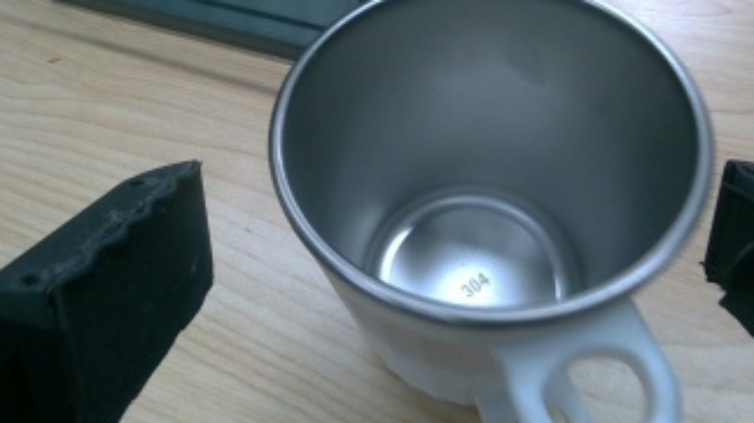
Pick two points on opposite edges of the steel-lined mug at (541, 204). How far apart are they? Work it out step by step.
Actual span ≈ 6.7 cm
Edge pixels: (271, 171), (695, 224)
Apparent span = √((695 − 271)² + (224 − 171)²) = 427 px
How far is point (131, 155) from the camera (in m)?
0.227
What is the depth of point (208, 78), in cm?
25.2
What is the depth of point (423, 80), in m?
0.136
